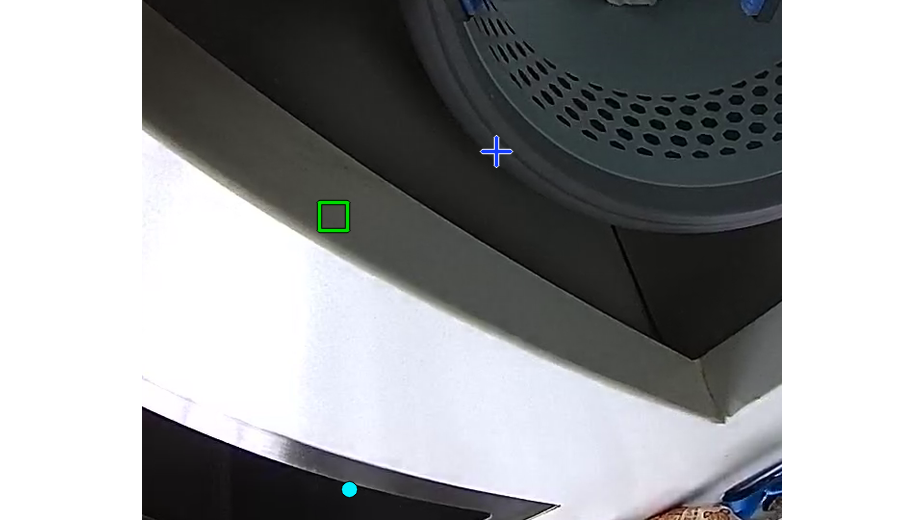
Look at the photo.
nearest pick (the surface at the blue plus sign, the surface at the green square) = The surface at the green square
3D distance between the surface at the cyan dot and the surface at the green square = 29.6 centimetres
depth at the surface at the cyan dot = 38.3 centimetres
